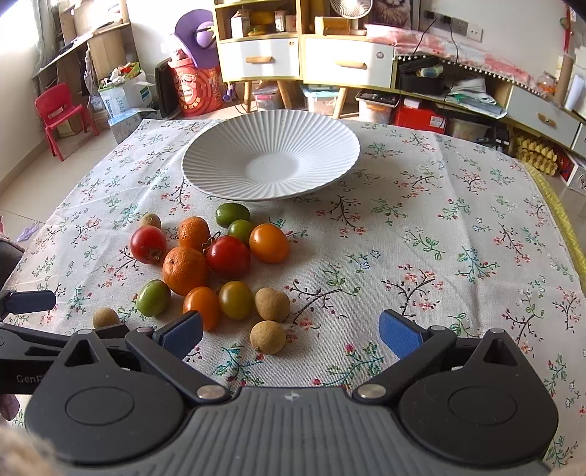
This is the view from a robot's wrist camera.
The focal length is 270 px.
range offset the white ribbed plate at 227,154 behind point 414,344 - 23.5 centimetres
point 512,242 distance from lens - 22.5 centimetres
